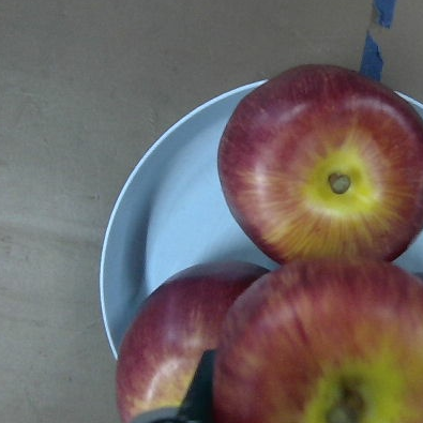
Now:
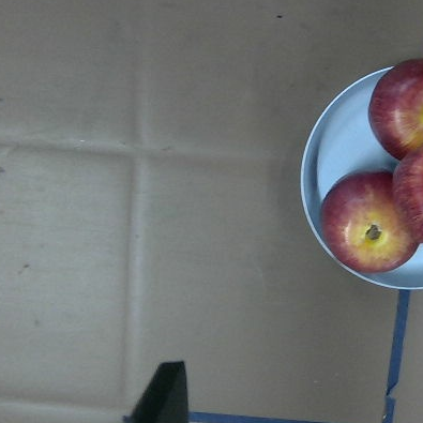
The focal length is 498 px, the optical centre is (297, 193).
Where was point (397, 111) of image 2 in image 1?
[258, 173]
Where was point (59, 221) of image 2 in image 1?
out of view
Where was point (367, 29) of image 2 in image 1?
[254, 5]
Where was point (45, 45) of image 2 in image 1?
out of view
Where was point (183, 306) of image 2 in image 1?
out of view
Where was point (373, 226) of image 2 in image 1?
hidden
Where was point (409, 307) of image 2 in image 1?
out of view
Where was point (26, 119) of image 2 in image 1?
out of view
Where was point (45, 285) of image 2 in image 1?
out of view
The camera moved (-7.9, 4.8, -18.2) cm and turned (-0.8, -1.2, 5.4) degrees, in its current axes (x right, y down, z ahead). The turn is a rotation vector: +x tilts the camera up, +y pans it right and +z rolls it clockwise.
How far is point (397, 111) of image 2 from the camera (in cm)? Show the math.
Match in image 1: (258, 173)
Lens distortion: small
Corrected for the turn = (258, 173) rotated by (0.8, 1.2, -5.4) degrees = (266, 169)
Parallax in x = 266 - 397 = -131 px
Pixels from centre = 266 - 297 = -31 px
Depth = (focal length * move right - pixels from centre * move ahead) / parallax = (498 * (-7.9) - (-31) * (-18.2)) / (-131) = (-3934.2 - 564.2) / (-131) = -4498.4 / (-131) = 34.3 cm
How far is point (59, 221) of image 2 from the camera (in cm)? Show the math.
Match in image 1: out of view, so can't triangulate
Estimated depth: about 42.1 cm
